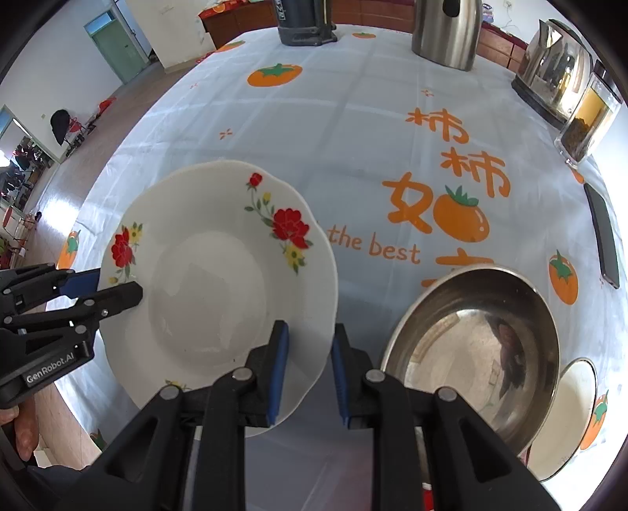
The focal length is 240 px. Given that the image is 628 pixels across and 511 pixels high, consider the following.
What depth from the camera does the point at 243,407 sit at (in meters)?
0.066

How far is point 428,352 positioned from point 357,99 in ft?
0.927

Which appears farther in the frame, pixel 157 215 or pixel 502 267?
pixel 157 215

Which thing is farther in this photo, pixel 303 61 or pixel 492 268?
pixel 303 61

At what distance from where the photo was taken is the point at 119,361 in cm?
12.6

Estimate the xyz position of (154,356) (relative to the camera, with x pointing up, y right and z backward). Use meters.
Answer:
(-0.063, -0.110, -0.140)

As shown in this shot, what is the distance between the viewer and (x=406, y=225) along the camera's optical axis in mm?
179

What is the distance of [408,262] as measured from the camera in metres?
0.170

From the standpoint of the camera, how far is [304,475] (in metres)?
0.131

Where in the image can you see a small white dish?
(565, 416)

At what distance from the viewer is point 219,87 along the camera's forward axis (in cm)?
30.3

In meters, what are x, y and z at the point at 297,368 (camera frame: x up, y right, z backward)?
(-0.050, -0.005, -0.113)

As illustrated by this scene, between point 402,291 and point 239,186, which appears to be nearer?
point 239,186

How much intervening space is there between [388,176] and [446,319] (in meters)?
0.135

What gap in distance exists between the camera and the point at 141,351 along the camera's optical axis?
13.9 cm

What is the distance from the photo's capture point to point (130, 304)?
137 mm

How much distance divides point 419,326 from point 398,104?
0.264 m

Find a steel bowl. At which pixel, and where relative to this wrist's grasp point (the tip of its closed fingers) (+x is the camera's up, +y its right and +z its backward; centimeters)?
(475, 349), offset (-1.8, 11.3, 0.2)

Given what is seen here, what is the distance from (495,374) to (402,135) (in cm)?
23.5
